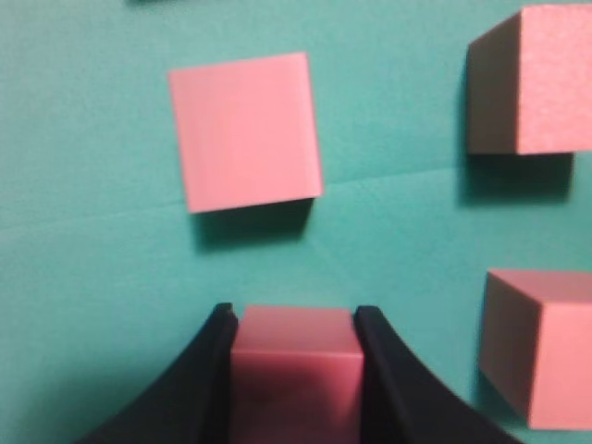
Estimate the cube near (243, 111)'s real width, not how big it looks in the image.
Approx. 2.9 centimetres

